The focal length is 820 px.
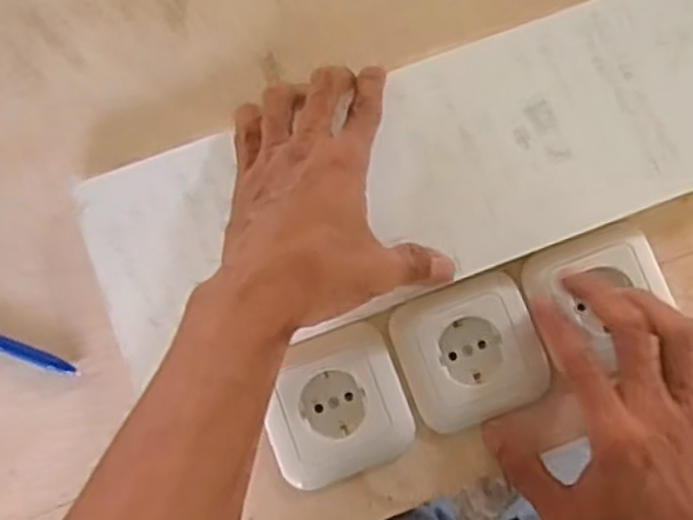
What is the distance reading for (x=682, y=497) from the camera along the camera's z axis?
0.42m

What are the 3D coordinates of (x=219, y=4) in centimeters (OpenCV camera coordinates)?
(-7.9, -16.0, 50.8)

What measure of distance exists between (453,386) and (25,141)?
0.29 meters

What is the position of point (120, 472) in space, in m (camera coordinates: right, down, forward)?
(-0.087, 0.081, 0.329)

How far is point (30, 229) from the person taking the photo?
49.4 centimetres

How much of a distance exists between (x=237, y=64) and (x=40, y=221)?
0.494 feet

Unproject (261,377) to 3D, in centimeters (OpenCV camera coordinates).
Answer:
(-3.8, 5.1, 37.4)

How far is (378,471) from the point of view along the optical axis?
0.48 meters

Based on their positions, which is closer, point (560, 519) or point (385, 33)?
point (560, 519)

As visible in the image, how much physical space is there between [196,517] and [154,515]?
0.78 inches

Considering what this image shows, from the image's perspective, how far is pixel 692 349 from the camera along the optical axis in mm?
433

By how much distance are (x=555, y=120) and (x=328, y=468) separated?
0.796ft

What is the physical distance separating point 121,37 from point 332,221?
0.20m

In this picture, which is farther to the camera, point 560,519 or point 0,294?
point 0,294

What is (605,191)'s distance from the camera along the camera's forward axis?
1.571ft

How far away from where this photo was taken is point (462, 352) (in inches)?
19.62

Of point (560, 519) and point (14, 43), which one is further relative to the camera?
point (14, 43)

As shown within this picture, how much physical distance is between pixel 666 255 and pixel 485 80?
0.15m

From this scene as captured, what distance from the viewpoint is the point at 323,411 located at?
0.50 m

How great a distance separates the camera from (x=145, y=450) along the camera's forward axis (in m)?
0.33

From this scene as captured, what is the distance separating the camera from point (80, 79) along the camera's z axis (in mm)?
503
